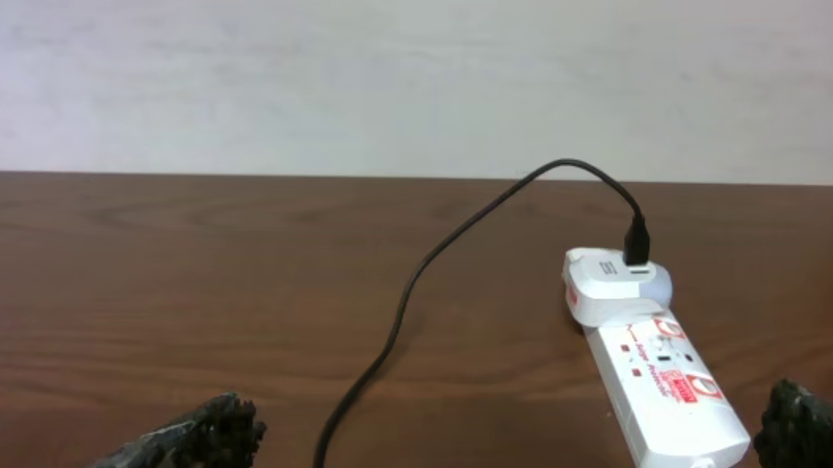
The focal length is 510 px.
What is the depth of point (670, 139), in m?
0.620
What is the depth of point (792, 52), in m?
0.581
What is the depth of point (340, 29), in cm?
52.3
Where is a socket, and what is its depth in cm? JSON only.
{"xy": [664, 383], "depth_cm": 30.2}
